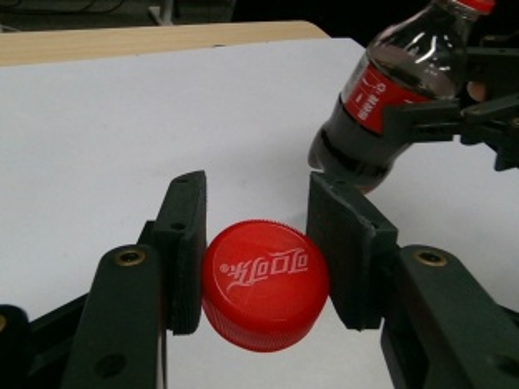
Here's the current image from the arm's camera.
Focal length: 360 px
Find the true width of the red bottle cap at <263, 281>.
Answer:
1.2 in
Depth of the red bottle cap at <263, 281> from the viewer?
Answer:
3.4 in
